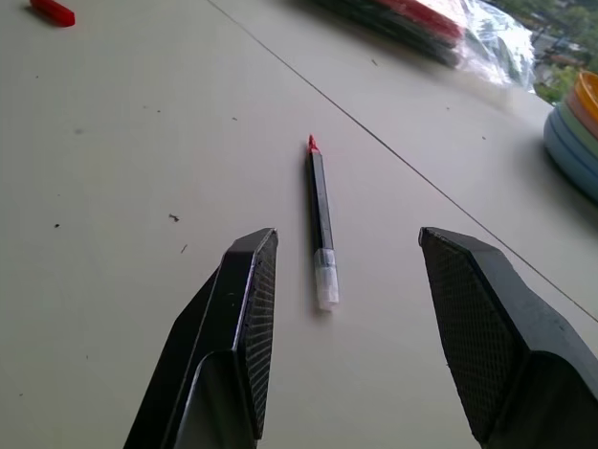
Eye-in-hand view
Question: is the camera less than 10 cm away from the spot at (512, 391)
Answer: Yes

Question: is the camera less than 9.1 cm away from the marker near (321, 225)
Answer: No

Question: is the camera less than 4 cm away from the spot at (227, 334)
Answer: No

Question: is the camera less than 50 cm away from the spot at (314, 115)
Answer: Yes

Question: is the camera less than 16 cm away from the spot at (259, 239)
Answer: Yes

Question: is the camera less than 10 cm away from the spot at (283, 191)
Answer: No

